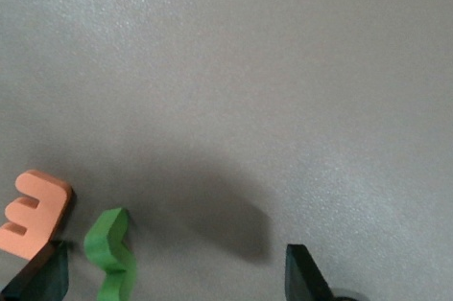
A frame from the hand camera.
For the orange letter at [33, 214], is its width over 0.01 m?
Yep.
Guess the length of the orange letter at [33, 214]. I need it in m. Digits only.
0.034
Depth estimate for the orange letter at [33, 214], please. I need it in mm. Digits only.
146
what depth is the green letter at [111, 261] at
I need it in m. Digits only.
0.129
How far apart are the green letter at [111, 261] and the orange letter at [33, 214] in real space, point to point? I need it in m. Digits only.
0.041
